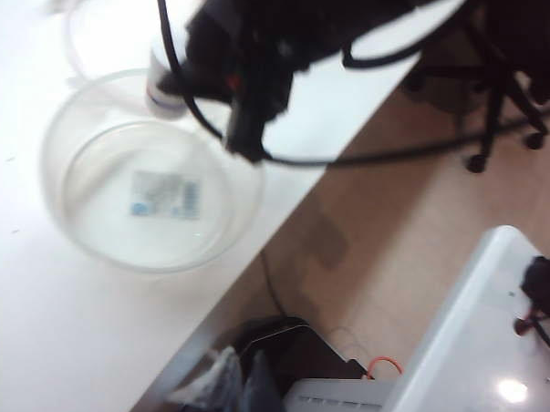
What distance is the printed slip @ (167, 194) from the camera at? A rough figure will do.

37 cm

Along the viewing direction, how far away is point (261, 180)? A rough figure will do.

41 cm

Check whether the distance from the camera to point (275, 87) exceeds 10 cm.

yes

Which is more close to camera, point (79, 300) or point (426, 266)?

point (79, 300)

